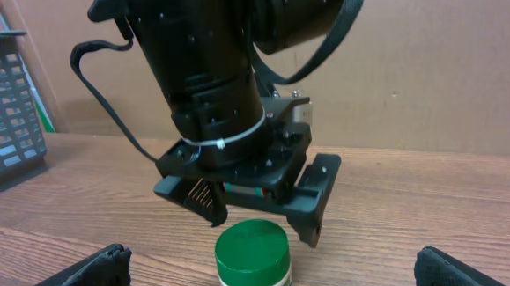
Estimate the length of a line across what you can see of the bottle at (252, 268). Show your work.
Physical size ≈ 6.1 cm
Edge pixels: (218, 271), (290, 265)
Apparent size = √((290 − 218)² + (271 − 265)²) = 72 px
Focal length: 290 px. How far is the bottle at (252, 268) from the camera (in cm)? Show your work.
Depth = focal length × physical size / apparent size = 290 × 6.1 / 72 = 24.6 cm
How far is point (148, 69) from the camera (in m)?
0.71
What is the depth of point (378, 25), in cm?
51.1
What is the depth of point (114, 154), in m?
0.68
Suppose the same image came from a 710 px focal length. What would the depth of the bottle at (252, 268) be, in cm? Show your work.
Depth = focal length × physical size / apparent size = 710 × 6.1 / 72 = 60.2 cm
